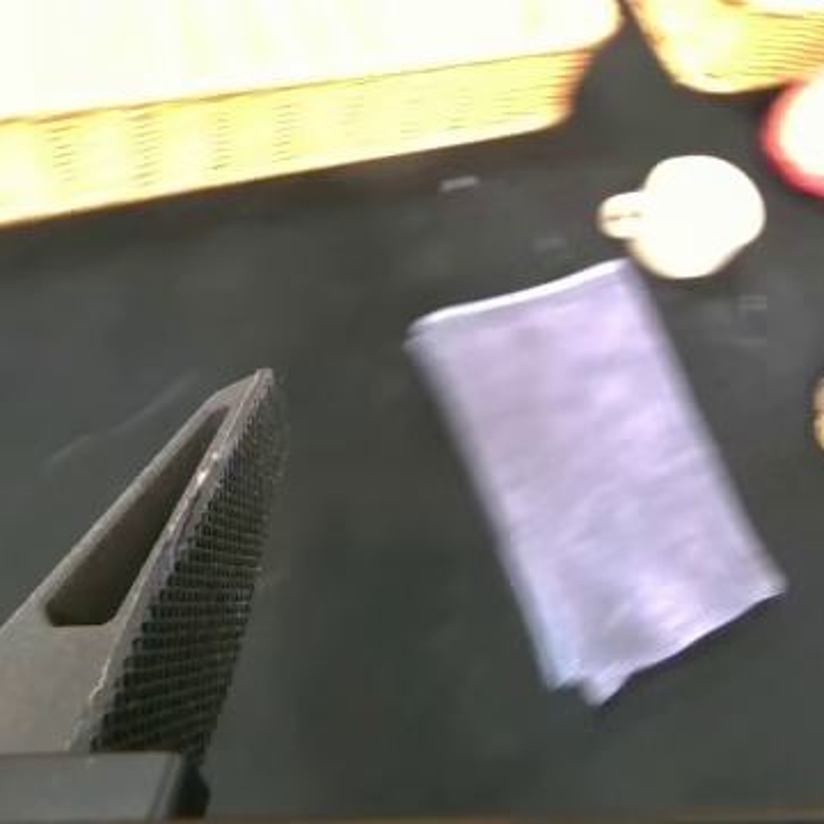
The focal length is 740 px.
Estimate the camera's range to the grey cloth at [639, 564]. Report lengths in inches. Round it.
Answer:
13 inches
